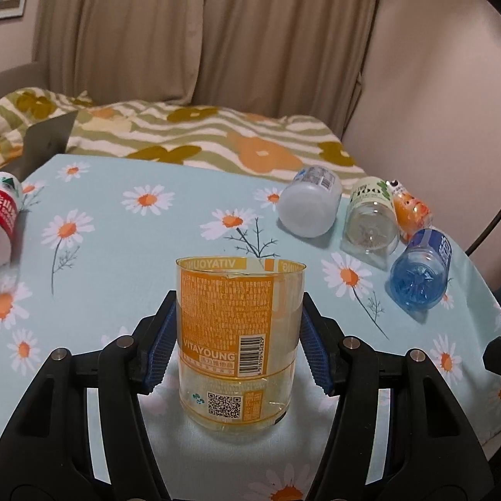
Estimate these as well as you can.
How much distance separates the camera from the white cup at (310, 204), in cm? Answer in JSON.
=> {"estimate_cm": 21.8}
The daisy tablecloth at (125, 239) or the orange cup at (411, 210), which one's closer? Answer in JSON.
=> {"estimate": "daisy tablecloth"}
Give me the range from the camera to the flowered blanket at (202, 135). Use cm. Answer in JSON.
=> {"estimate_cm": 78.5}
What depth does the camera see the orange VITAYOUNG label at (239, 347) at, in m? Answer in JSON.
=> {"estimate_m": 0.078}
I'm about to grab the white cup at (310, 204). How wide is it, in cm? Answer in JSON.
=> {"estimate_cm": 5.8}
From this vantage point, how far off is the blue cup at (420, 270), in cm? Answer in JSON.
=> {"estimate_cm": 17.3}
